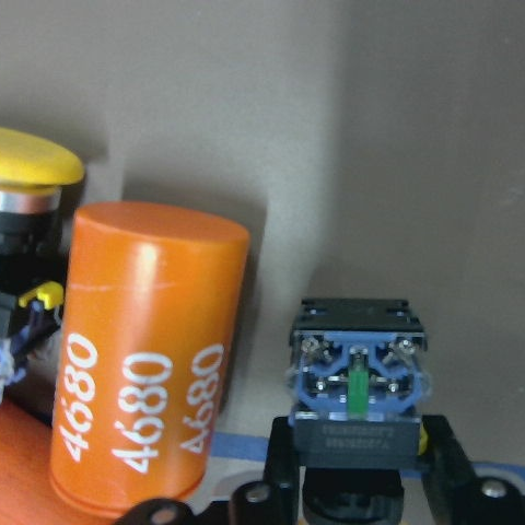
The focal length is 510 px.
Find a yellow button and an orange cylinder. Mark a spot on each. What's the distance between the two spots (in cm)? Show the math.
Yellow button: at (10, 176), depth ≈ 13.1 cm
Orange cylinder: at (147, 362), depth ≈ 12.9 cm
Gap in the image plane ≈ 6.0 cm
Depth gap = 13.1 - 12.9 = 0.2 cm
Distance = sqrt(gap in the image plane^2 + depth gap^2) = sqrt(6.0^2 + 0.2^2) = 6.0 cm
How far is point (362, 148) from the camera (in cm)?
15.9
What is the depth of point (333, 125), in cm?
15.8
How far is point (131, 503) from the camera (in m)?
0.139
